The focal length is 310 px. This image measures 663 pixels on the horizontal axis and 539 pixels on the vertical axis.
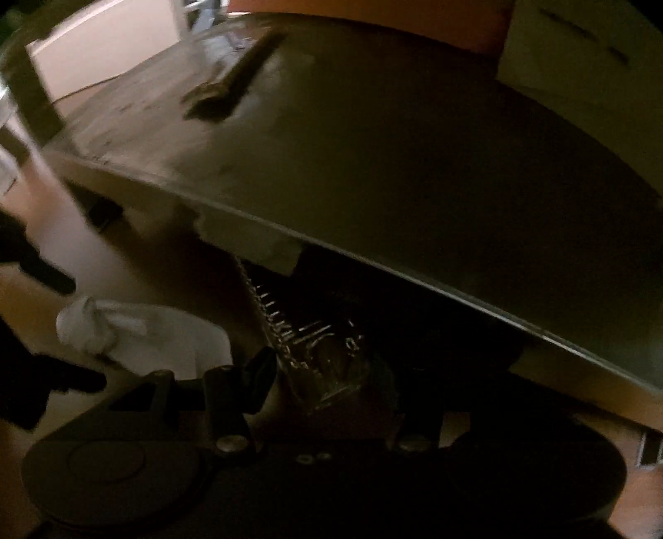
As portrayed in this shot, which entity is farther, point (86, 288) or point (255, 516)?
point (86, 288)

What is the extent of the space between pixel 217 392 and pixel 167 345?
12.8cm

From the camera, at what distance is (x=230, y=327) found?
0.19 m

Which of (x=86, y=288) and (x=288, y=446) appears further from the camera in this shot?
(x=86, y=288)

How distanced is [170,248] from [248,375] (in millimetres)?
167

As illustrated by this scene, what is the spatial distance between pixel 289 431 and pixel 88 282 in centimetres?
21.0

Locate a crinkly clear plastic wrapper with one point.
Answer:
(319,353)

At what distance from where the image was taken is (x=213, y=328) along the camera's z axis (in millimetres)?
188

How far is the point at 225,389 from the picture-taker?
81mm

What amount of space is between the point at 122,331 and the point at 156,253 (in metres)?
0.07

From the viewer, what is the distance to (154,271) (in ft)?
0.69

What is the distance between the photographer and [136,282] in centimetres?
20.6

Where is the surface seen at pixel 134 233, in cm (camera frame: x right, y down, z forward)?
(-16.9, -4.3, 23.2)

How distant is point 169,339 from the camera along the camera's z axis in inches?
7.25

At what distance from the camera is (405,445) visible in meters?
0.06

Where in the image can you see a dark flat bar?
(240, 71)

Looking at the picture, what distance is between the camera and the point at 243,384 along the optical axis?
93 millimetres

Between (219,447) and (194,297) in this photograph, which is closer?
(219,447)

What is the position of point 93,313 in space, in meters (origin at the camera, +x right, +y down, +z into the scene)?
(-0.168, 0.023, 0.175)
